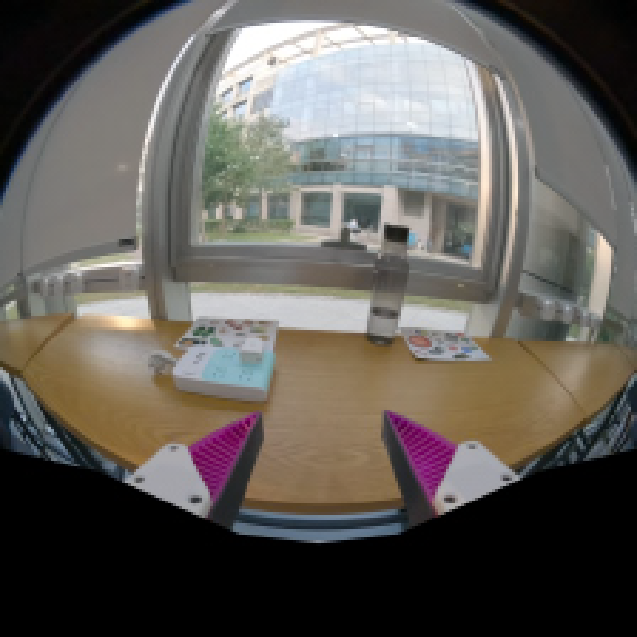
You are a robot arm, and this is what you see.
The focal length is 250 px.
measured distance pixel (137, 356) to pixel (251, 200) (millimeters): 460
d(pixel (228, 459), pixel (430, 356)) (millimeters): 472
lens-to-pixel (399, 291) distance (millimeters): 477
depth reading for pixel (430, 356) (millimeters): 479
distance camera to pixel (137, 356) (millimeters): 397
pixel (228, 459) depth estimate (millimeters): 97
